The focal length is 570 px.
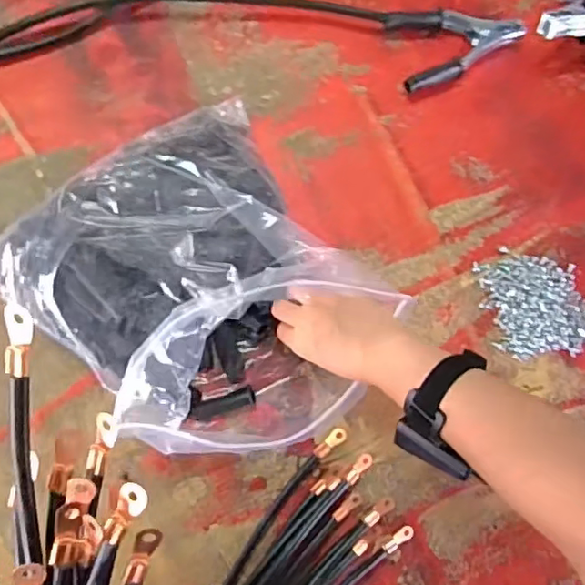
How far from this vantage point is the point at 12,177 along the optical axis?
2.012 feet

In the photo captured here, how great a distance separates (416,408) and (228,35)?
460 mm

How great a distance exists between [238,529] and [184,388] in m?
0.159

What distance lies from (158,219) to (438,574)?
0.432 m

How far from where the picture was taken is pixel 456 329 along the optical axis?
0.590 meters

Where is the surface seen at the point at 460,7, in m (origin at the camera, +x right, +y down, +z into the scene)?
(0.191, -0.311, 0.669)

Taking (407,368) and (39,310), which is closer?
(407,368)

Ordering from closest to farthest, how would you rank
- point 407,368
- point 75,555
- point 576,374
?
1. point 75,555
2. point 407,368
3. point 576,374

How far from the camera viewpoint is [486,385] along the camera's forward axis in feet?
1.220

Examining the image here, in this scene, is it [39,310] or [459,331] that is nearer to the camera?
[39,310]

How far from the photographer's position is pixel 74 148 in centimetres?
62.7

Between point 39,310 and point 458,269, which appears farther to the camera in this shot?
point 458,269

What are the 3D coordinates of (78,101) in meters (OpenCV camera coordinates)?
(-0.217, -0.190, 0.634)

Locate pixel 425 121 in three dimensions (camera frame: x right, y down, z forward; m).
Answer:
(0.147, -0.180, 0.637)

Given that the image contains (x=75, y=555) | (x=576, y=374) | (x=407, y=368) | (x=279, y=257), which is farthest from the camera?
(x=576, y=374)

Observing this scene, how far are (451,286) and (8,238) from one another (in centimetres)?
43.0

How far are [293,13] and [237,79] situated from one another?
0.320 ft

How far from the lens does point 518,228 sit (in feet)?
2.022

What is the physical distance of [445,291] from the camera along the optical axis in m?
0.599

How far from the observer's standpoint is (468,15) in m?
0.645

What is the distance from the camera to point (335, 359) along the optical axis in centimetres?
45.7

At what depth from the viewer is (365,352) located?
45.6 centimetres

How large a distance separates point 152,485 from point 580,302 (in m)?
0.486
